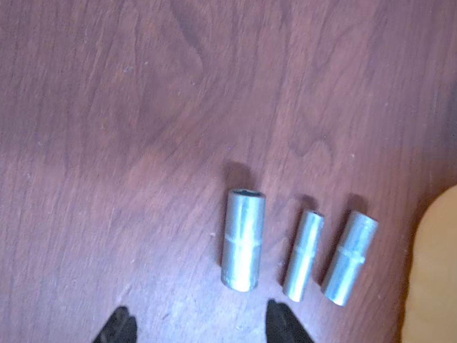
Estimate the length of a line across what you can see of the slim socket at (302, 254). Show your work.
True size ≈ 4.7 cm
Opposite edges: (291, 299), (314, 212)
Size in the image = √((314 − 291)² + (299 − 212)²) = 90 px
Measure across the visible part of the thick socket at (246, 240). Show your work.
True size ≈ 1.9 cm
Opposite edges: (224, 238), (261, 242)
Size in the image = √((261 − 224)² + (242 − 238)²) = 37 px
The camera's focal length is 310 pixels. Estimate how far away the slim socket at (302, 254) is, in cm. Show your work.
Depth = focal length × true size ÷ size in the image = 310 × 4.7 ÷ 90 = 16.2 cm
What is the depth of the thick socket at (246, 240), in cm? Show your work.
Depth = focal length × true size ÷ size in the image = 310 × 1.9 ÷ 37 = 15.9 cm
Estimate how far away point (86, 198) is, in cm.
16.5
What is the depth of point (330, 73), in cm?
17.7
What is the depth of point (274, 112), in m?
0.174
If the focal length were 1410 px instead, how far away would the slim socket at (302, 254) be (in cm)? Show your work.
Depth = focal length × true size ÷ size in the image = 1410 × 4.7 ÷ 90 = 73.6 cm
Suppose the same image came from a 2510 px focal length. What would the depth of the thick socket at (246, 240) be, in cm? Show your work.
Depth = focal length × true size ÷ size in the image = 2510 × 1.9 ÷ 37 = 128.9 cm
